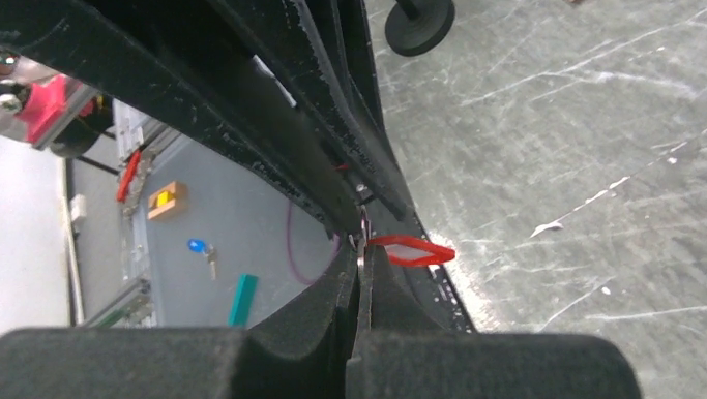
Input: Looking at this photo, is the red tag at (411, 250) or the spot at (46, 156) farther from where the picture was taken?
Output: The spot at (46, 156)
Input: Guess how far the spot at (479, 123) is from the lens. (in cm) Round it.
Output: 55 cm
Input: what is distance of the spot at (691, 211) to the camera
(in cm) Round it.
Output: 39 cm
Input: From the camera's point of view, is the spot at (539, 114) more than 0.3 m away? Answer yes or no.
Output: Yes
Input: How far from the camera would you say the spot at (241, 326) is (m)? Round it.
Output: 0.67 m
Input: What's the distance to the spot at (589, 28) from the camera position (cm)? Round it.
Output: 50 cm
